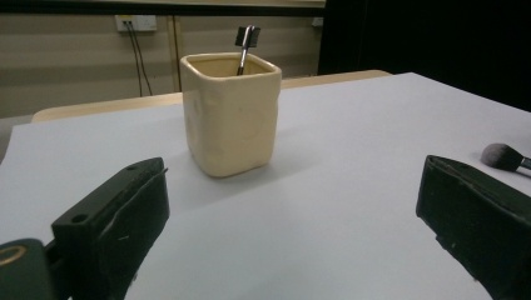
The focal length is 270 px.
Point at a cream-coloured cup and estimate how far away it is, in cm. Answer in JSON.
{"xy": [231, 101], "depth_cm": 23.6}
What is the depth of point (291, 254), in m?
0.217
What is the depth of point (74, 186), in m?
0.262
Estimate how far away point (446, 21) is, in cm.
105.9
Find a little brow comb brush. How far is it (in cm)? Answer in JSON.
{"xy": [248, 33], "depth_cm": 29.4}
